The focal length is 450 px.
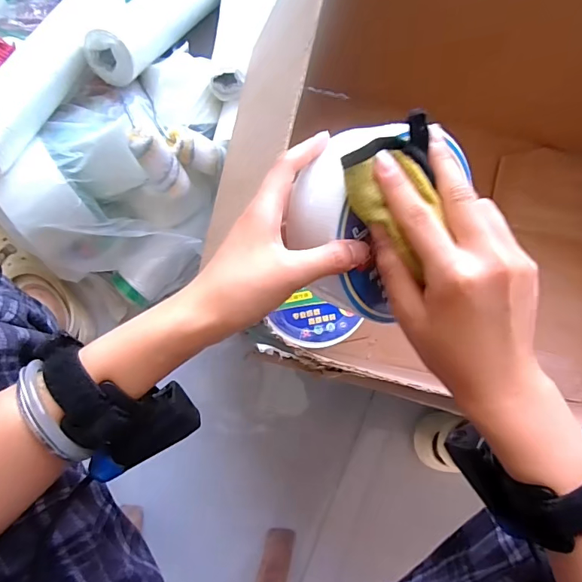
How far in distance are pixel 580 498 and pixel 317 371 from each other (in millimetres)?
197

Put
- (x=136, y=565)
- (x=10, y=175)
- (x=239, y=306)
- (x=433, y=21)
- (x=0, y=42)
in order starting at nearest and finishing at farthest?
1. (x=239, y=306)
2. (x=136, y=565)
3. (x=10, y=175)
4. (x=0, y=42)
5. (x=433, y=21)

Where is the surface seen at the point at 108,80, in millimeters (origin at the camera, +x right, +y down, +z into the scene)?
(-242, -276, 574)

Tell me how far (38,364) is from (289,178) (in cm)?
18.1

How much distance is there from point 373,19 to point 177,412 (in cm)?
70.4

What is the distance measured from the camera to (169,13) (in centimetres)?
63.7

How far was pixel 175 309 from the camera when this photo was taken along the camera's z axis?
0.24m

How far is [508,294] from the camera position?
239mm

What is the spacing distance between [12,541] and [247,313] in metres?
0.21

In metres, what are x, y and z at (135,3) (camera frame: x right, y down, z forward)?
(-0.218, -0.402, 0.615)

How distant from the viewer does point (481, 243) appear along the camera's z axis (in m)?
0.24

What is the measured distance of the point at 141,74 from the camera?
0.61 metres

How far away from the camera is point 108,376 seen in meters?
0.23

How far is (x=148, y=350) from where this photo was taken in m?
0.23

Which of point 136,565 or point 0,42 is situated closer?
point 136,565

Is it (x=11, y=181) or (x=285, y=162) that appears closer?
(x=285, y=162)

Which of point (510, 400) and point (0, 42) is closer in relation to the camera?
point (510, 400)

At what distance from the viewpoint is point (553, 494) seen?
0.24 meters

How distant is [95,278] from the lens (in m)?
0.70

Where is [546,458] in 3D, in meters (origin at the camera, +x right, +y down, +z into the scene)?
(0.133, 0.088, 0.246)

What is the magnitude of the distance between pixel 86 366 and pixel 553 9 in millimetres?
783

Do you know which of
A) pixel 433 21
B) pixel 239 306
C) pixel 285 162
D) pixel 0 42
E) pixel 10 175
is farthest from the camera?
pixel 433 21

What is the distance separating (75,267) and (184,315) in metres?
0.44
